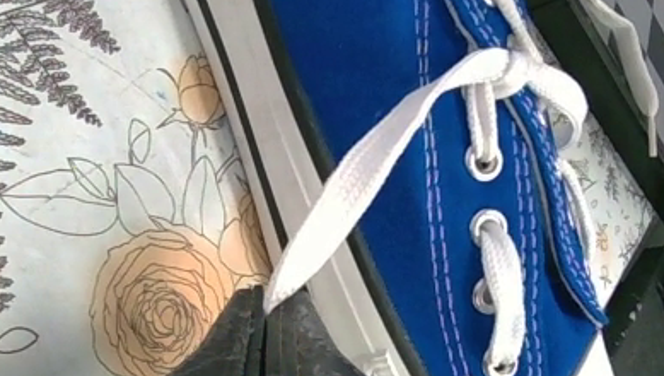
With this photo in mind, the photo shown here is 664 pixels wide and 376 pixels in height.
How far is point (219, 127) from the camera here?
0.600 feet

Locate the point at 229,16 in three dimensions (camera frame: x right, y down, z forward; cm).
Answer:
(-2.4, -4.0, 17.3)

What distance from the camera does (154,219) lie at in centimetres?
16.2

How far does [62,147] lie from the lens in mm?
149

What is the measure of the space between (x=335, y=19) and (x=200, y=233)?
5.8 cm

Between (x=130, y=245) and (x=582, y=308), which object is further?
(x=582, y=308)

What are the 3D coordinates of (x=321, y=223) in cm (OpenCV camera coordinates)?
(-0.2, 0.6, 13.4)

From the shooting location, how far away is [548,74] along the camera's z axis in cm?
18.1

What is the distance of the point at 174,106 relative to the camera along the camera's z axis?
174mm

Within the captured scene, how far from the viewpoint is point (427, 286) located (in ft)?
0.563

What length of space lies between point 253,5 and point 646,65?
0.774 ft

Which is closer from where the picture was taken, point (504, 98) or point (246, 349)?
point (246, 349)

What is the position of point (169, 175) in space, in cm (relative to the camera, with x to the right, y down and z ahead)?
(-3.8, -0.3, 16.8)

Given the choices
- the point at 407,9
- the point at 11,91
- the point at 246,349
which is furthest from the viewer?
the point at 407,9

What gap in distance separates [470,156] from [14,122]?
10.0 centimetres

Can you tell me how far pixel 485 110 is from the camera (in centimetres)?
17.1

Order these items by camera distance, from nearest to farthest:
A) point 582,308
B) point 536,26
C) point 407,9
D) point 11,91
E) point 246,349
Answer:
point 246,349, point 11,91, point 407,9, point 582,308, point 536,26

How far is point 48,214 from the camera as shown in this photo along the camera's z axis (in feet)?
0.471

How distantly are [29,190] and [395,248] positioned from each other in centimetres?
8.1

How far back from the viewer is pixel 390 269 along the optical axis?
0.562 feet

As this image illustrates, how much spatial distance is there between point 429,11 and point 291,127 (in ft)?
0.135

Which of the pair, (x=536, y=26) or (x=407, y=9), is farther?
(x=536, y=26)

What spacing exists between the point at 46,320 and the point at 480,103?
0.105 meters
